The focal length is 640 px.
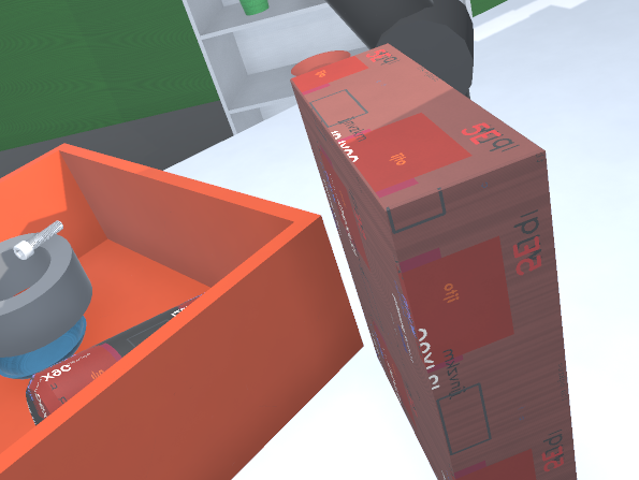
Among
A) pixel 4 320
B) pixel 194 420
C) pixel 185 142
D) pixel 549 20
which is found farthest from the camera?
pixel 185 142

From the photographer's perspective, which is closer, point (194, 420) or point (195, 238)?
point (194, 420)

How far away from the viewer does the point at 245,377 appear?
405mm

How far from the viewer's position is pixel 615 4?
90.9cm

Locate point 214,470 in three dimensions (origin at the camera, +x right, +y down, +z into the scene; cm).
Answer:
(-6.6, 14.5, 40.5)

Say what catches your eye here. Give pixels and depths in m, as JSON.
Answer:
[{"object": "bolt", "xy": [37, 241], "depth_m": 0.591}, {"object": "box", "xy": [449, 267], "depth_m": 0.235}]

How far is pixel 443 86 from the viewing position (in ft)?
0.941

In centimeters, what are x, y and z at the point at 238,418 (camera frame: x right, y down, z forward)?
(-5.1, 11.3, 40.9)

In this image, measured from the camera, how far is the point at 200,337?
0.373m

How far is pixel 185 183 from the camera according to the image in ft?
1.711

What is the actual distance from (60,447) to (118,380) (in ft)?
0.138

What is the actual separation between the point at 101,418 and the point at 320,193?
0.403m

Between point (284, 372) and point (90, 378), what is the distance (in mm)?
122

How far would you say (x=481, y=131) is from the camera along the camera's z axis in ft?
0.795

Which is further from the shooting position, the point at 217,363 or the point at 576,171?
the point at 576,171

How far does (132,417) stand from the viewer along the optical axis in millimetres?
352

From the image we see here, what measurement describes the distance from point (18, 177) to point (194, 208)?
250 mm

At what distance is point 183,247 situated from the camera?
59.1cm
